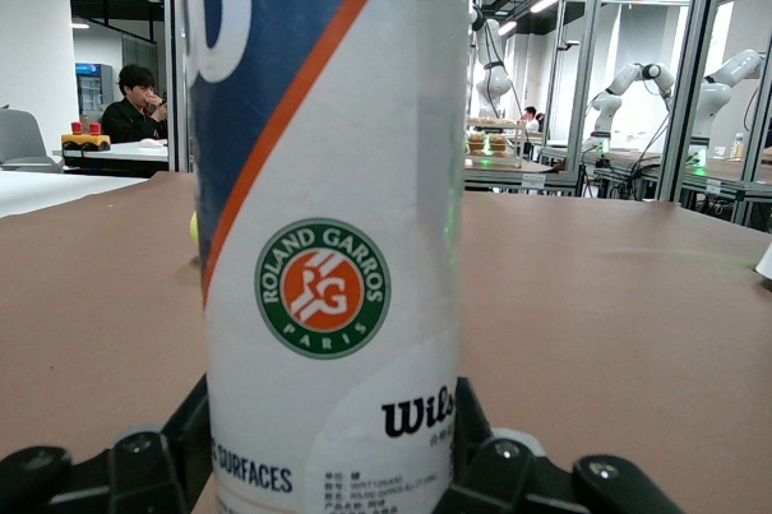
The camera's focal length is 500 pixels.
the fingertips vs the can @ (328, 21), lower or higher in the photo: lower
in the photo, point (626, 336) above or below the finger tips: above
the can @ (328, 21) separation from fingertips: 0.123 metres
